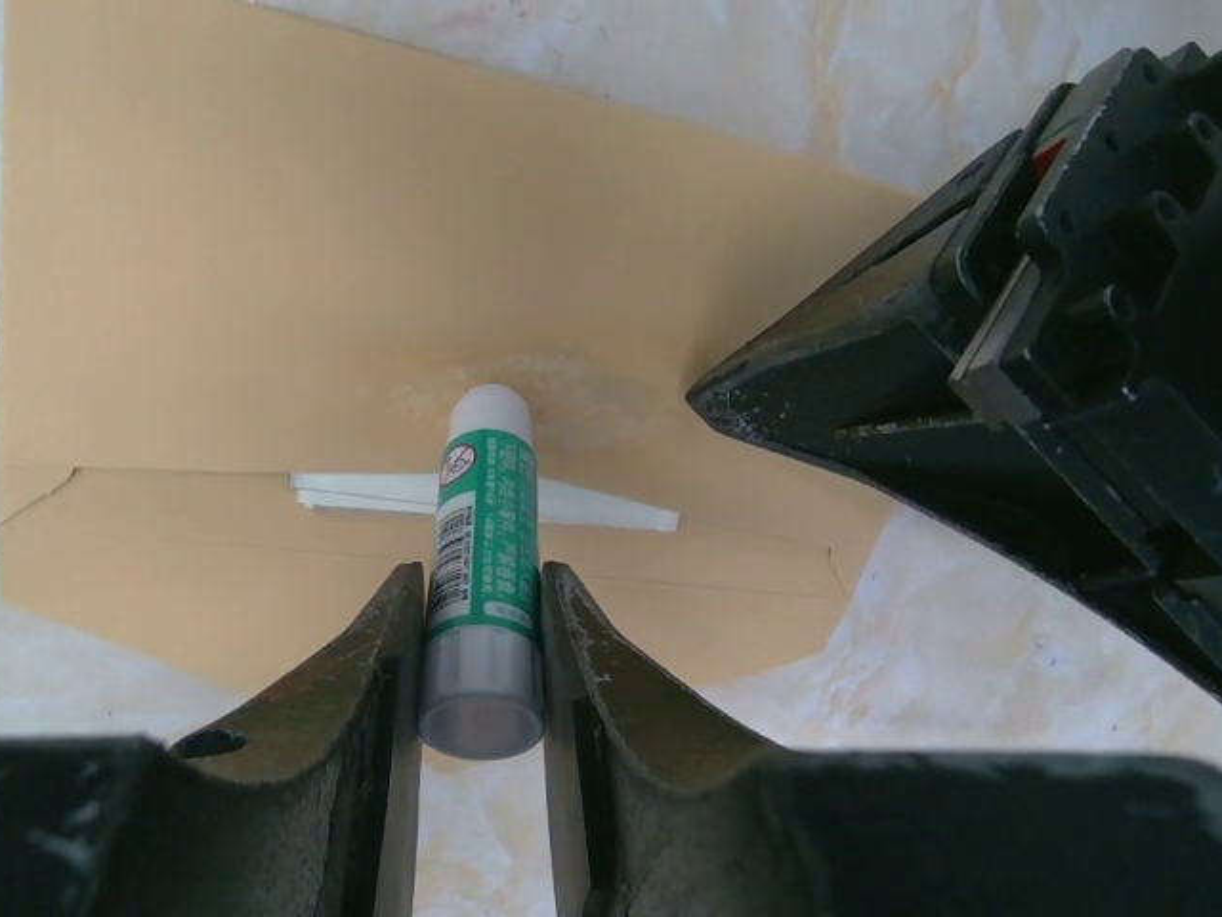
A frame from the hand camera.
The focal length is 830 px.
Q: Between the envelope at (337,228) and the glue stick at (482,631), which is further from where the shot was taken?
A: the envelope
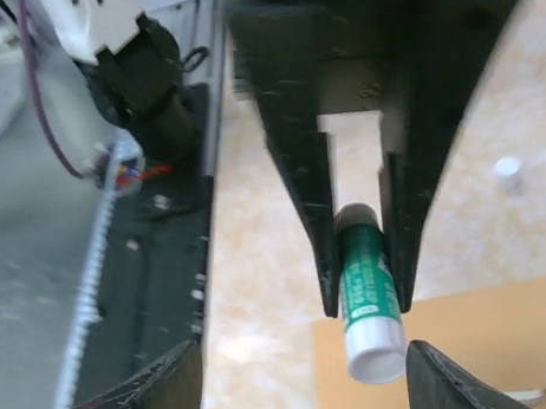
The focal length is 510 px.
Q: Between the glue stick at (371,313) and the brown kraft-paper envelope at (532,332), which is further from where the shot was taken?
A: the brown kraft-paper envelope
